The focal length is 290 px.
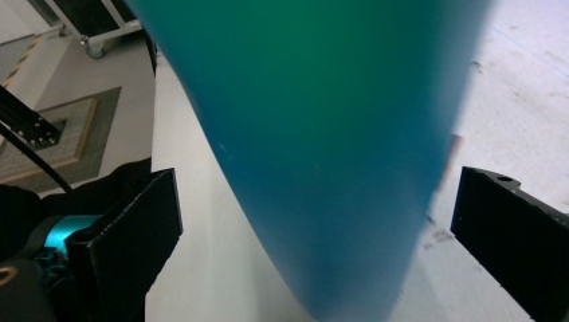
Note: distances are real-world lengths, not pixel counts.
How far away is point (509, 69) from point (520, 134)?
6.3 cm

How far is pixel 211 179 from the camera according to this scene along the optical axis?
0.20 metres

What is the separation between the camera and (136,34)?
1.85m

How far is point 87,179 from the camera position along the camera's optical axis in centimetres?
115.1

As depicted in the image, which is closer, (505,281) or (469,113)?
(505,281)

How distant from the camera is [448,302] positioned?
0.13 meters

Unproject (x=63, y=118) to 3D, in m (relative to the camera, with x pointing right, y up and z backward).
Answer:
(-1.078, 0.204, -1.415)

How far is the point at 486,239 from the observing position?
3.23 inches

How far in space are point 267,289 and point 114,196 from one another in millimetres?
234

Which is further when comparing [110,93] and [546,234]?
[110,93]

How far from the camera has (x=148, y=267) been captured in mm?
79

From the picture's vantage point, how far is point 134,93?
1.46m

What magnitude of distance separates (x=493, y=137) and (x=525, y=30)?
0.396ft

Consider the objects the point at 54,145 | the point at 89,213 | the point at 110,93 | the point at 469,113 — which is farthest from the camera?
the point at 110,93

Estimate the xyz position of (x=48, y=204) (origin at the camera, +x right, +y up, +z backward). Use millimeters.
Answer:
(-252, -47, -309)

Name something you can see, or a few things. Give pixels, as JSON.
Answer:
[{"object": "big teal-blue wall", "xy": [316, 146]}]

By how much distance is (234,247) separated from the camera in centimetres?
17.0

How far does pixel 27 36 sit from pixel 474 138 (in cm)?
308.8
